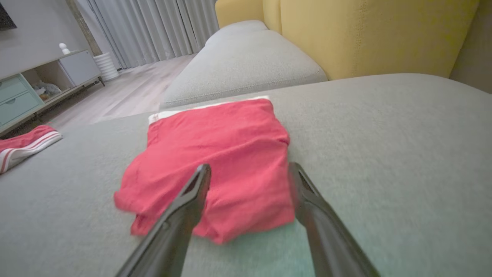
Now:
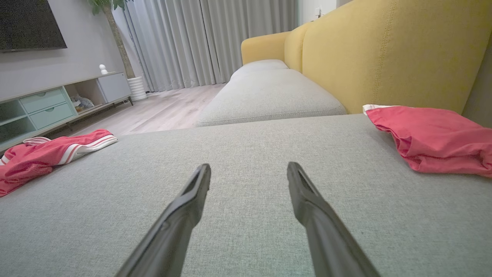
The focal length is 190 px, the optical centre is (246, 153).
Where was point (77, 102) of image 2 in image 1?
[42, 89]
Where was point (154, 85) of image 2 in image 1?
[125, 61]
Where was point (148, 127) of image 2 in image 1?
[122, 109]
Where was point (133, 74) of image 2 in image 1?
[99, 51]
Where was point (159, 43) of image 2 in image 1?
[123, 11]
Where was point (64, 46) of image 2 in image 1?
[13, 26]
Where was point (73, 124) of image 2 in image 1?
[42, 113]
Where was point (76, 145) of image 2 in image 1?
[9, 150]
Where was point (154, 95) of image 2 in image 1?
[127, 73]
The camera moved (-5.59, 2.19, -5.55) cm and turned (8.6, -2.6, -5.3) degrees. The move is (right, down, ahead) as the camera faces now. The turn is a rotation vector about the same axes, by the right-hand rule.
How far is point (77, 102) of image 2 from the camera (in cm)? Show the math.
Same point in image 1: (42, 89)
Lens distortion: too large to triangulate
Depth ≈ 219.6 cm
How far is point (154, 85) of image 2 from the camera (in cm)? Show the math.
Same point in image 1: (125, 61)
Lens distortion: small
Without the rotation = (125, 61) rotated by (-8.6, 2.6, 5.3) degrees = (150, 87)
Shift in x = 150 - 154 = -4 px, too small to triangulate
Depth ≈ 386.4 cm
